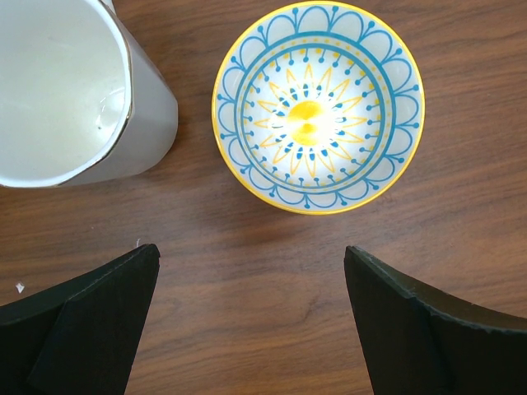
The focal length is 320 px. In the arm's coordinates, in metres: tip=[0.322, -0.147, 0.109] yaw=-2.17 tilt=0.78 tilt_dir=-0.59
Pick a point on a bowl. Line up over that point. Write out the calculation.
Bowl: at (319, 95)
Spot straight below the gripper: (256, 224)
Offset right in the picture ≈ 0.044 m
Offset up in the picture ≈ 0.093 m
Picture right, in the arm's axes = (cos(yaw), sin(yaw)) = (cos(-2.17), sin(-2.17)) = (-0.564, -0.826)
Picture up, in the arm's axes = (-sin(yaw), cos(yaw)) = (0.826, -0.564)
Move = offset right × picture right + offset up × picture up = 0.044 × (-0.564, -0.826) + 0.093 × (0.826, -0.564) = (0.052, -0.089) m
Target = tip + move = (0.322, -0.147) + (0.052, -0.089) = (0.374, -0.236) m
Distance to move = √(0.052² + (-0.089)²) = 0.103 m
Lined up before the move (within 0.02 m)? 0.103 ≥ 0.02, so no
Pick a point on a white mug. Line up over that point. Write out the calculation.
White mug: at (88, 109)
Spot straight below the gripper: (256, 224)
Offset right in the picture ≈ -0.114 m
Offset up in the picture ≈ 0.081 m
Picture right, in the arm's axes = (cos(yaw), sin(yaw)) = (cos(-2.17), sin(-2.17)) = (-0.564, -0.826)
Picture up, in the arm's axes = (-sin(yaw), cos(yaw)) = (0.826, -0.564)
Move = offset right × picture right + offset up × picture up = -0.114 × (-0.564, -0.826) + 0.081 × (0.826, -0.564) = (0.131, 0.048) m
Target = tip + move = (0.322, -0.147) + (0.131, 0.048) = (0.453, -0.099) m
Distance to move = √(0.131² + 0.048²) = 0.140 m
Lined up before the move (within 0.02 m)? 0.140 ≥ 0.02, so no
